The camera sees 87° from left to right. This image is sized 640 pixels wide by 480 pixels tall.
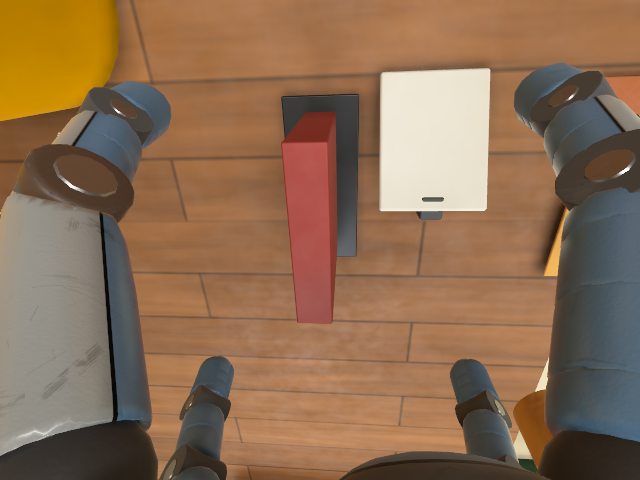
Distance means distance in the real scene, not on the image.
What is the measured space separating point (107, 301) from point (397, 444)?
0.878m

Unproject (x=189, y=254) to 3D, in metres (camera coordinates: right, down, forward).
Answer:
(-0.221, 0.025, 0.566)

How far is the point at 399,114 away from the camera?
40.8cm

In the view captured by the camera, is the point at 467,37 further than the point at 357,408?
No

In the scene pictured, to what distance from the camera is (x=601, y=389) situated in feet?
0.157

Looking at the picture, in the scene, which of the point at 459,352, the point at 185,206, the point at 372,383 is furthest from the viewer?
the point at 372,383

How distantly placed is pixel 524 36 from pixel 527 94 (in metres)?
0.363

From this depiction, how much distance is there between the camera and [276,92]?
43.4 cm

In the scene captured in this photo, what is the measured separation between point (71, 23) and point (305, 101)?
25.5 centimetres

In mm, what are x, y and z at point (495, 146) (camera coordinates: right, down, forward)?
(233, -124, 445)

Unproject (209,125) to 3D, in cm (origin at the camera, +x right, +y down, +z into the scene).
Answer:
(-15.2, -15.8, 46.1)

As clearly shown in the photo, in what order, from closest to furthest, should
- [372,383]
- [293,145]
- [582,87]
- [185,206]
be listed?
[582,87] < [293,145] < [185,206] < [372,383]

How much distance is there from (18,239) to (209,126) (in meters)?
0.440

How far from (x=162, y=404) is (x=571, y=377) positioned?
35.37 inches

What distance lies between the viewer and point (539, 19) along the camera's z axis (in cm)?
37.7

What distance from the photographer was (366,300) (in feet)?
1.915

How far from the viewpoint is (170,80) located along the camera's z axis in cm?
43.7

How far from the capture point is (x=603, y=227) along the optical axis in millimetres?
63

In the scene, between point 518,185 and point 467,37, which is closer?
point 467,37

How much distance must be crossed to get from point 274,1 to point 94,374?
1.473ft

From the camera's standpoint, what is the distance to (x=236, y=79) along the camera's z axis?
1.413 ft

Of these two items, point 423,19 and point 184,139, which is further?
point 184,139

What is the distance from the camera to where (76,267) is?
0.061 meters
